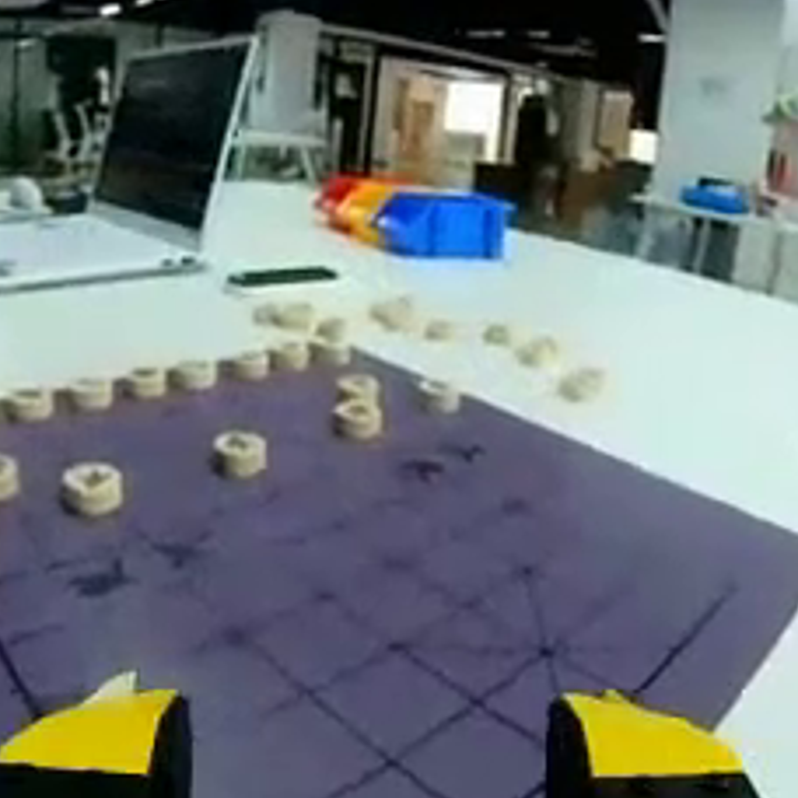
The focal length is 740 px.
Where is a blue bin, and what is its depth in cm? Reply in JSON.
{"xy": [425, 222], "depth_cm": 97.7}
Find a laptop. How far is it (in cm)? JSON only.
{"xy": [176, 110], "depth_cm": 85.5}
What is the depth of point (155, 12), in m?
5.327
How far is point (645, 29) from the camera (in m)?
5.157
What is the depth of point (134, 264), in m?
0.755
